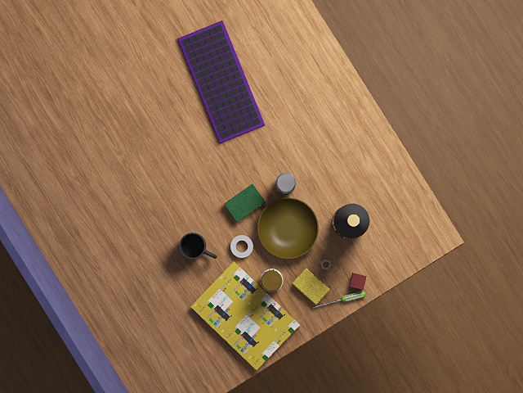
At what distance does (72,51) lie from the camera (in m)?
5.091

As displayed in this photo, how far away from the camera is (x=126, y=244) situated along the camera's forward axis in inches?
199.87

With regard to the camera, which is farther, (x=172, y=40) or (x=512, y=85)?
(x=512, y=85)

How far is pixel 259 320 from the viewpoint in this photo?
16.556ft

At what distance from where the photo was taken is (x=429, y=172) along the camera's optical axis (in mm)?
6012

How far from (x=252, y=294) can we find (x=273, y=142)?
1.329 feet

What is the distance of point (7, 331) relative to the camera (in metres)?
6.005

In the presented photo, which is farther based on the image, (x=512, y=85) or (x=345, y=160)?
(x=512, y=85)

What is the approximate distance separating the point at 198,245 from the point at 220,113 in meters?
0.354

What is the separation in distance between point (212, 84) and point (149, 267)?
51.1 cm

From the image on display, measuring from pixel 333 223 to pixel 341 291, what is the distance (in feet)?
0.723

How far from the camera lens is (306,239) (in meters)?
5.061

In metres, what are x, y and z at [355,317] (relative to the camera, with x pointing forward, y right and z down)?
(6.001, 0.296, 0.378)

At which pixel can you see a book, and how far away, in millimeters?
(245, 315), 5047 millimeters

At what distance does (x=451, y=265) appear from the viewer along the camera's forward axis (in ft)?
19.697

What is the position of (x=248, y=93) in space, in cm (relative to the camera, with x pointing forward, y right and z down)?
(506.9, -3.6, -27.2)

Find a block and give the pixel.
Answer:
(357, 281)

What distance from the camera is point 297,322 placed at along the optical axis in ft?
16.566
